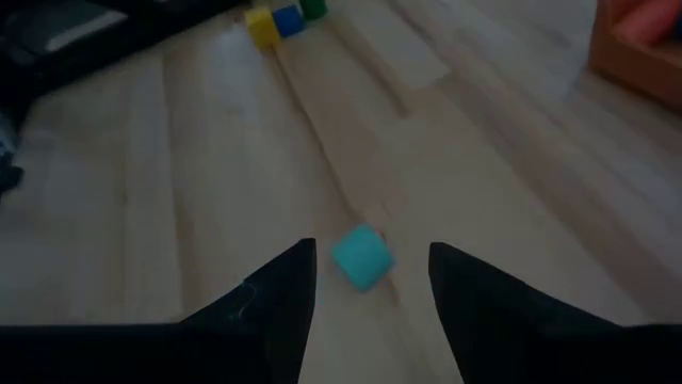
Looking at the image, the blue block located at (360,254) is positioned relative to the yellow cube located at (261,26) in this vertical direction: down.
Relative to the yellow cube located at (261,26), the blue block located at (360,254) in camera depth is closer.
Increasing the gripper's distance from the yellow cube located at (261,26) requires a lateral move to the right.
